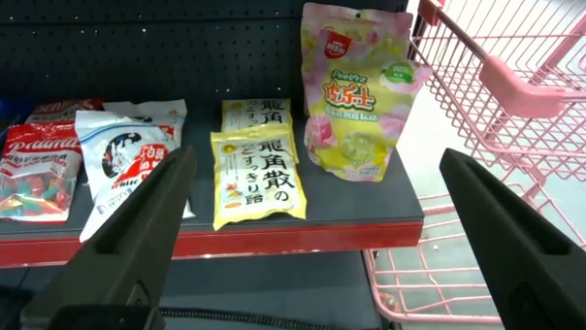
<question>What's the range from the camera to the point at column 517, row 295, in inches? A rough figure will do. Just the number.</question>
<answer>3</answer>
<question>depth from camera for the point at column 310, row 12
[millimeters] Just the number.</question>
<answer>476</answer>
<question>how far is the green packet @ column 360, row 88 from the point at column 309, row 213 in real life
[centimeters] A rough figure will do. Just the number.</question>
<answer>18</answer>
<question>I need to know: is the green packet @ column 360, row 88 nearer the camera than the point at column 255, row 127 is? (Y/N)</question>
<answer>Y</answer>
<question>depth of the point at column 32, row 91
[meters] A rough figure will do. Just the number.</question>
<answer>0.57</answer>
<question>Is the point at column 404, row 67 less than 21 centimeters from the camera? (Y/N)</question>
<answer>N</answer>
